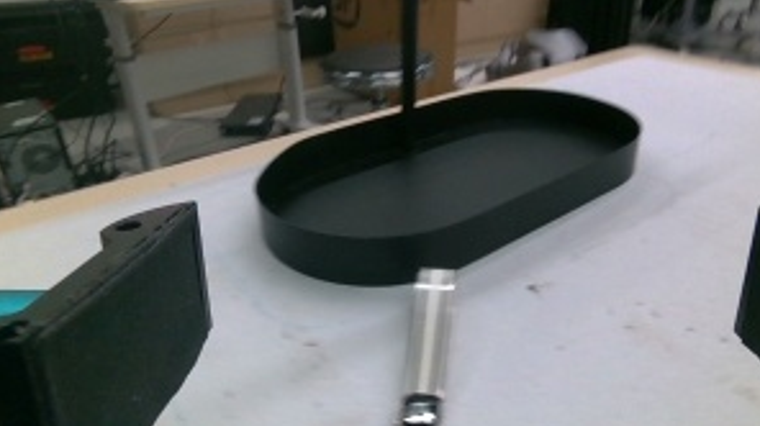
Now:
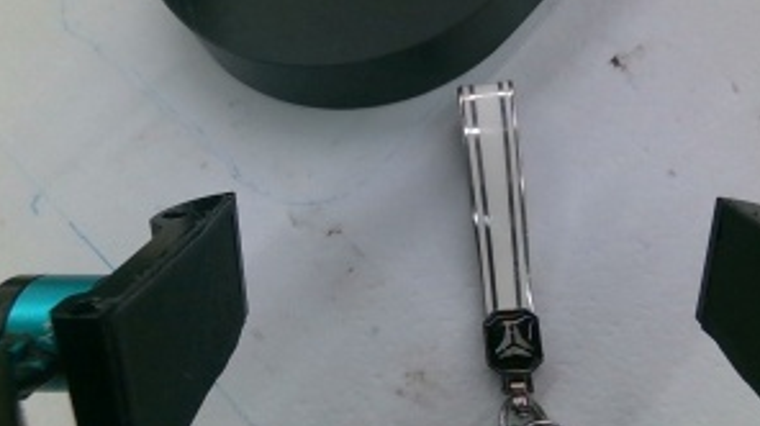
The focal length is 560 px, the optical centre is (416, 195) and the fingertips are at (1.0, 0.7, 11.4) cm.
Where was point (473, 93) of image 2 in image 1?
[429, 270]
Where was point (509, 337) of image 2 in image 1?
[419, 410]
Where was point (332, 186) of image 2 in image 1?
[320, 320]
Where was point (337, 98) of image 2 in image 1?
[339, 272]
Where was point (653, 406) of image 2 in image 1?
out of view
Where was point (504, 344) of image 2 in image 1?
[414, 413]
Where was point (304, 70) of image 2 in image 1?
[323, 239]
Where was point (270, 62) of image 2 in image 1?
[304, 230]
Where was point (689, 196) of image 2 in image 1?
[570, 362]
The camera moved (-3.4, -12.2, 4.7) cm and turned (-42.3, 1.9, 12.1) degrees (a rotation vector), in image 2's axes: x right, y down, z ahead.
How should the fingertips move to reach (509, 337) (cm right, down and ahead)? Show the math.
Same point in image 1: (419, 410)
Lens distortion: small
Corrected for the turn = (419, 410) rotated by (42.3, -1.9, -12.1) degrees = (399, -24)
Disparity in y = -24 - 337 = -361 px
Pixels from centre = -24 - 195 = -219 px
Depth = (focal length * move down - pixels from centre * move ahead) / disparity = (560 * (-12.2) - (-219) * 4.7) / (-361) = (-6832 - (-1029.3)) / (-361) = -5802.7 / (-361) = 16.1 cm
Right of the camera = (x - centre x) * depth / focal length = (509 - 416) * 16.1 / 560 = 2.7 cm
Down from the camera = (y - centre y) * depth / focal length = (337 - 195) * 16.1 / 560 = 4.1 cm
Offset = (right, down, depth) - fingertips = (2.7, 4.1, 16.1) - (1.0, 0.7, 11.4) = (1.7, 3.4, 4.7) cm
Between the fingers? no
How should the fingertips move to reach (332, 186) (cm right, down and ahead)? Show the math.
Same point in image 1: (320, 320)
Lens distortion: small
Corrected for the turn = (320, 320) rotated by (42.3, -1.9, -12.1) degrees = (271, -98)
Disparity in y = -98 - 186 = -284 px
Pixels from centre = -98 - 195 = -293 px
Depth = (focal length * move down - pixels from centre * move ahead) / disparity = (560 * (-12.2) - (-293) * 4.7) / (-284) = (-6832 - (-1377.1)) / (-284) = -5454.9 / (-284) = 19.2 cm
Right of the camera = (x - centre x) * depth / focal length = (332 - 416) * 19.2 / 560 = -2.9 cm
Down from the camera = (y - centre y) * depth / focal length = (186 - 195) * 19.2 / 560 = -0.3 cm
Offset = (right, down, depth) - fingertips = (-2.9, -0.3, 19.2) - (1.0, 0.7, 11.4) = (-3.9, -1.0, 7.8) cm
Between the fingers? no
